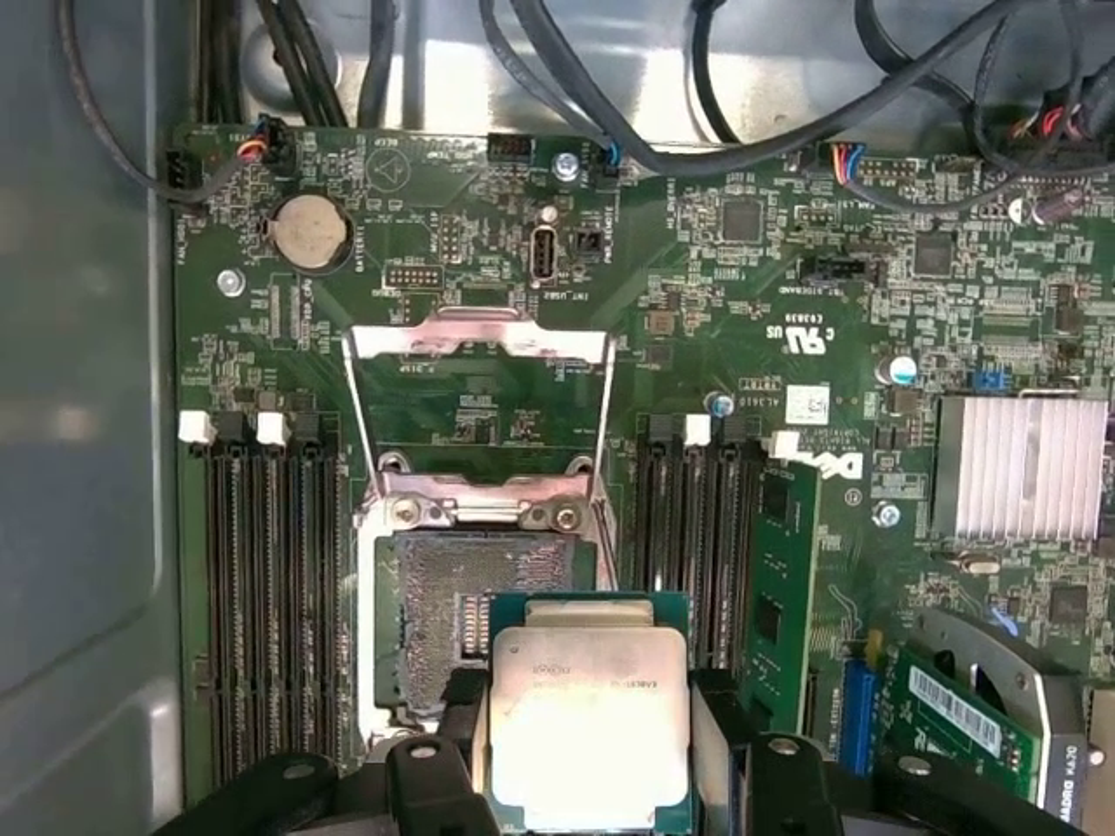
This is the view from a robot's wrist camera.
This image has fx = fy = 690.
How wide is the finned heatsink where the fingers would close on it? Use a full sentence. Side to side, the width of the finned heatsink is about 47 mm.
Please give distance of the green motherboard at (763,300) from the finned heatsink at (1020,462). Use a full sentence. The segment joining the green motherboard at (763,300) and the finned heatsink at (1020,462) has a length of 89 mm.
